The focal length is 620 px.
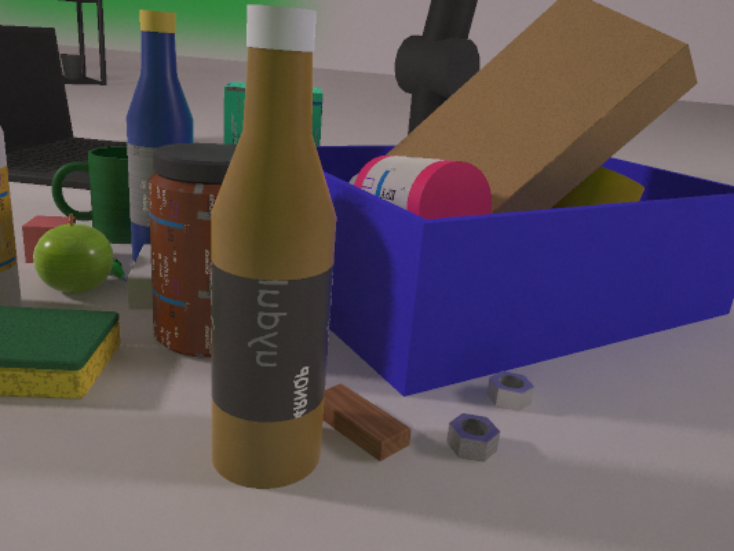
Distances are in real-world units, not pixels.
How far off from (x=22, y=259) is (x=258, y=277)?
0.41 metres

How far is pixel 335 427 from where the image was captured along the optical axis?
372 millimetres

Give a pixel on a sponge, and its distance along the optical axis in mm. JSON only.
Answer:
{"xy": [4, 351], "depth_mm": 374}

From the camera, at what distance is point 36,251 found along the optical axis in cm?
49.9

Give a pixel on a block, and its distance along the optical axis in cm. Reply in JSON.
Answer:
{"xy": [364, 423], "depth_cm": 35.9}

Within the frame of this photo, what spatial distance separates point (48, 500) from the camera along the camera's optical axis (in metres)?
0.30

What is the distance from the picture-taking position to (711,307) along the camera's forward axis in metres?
0.58

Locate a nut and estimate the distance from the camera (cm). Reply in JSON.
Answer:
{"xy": [508, 396], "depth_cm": 40.7}

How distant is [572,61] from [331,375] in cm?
32.9

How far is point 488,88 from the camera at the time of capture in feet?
1.82

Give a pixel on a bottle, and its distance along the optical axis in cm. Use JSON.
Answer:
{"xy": [271, 267], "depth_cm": 27.8}

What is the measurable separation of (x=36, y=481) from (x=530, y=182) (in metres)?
0.38

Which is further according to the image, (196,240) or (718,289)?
(718,289)

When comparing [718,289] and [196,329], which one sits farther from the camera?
[718,289]

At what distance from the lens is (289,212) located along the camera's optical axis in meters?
0.27

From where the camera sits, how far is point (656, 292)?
0.53 metres

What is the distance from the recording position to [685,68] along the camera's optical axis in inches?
18.75

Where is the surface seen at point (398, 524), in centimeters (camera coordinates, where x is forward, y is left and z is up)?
(30.6, -1.5, -12.1)

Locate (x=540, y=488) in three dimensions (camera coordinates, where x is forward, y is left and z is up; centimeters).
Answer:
(33.9, -9.4, -11.5)

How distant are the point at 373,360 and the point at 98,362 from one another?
0.602ft

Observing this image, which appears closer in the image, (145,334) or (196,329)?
(196,329)
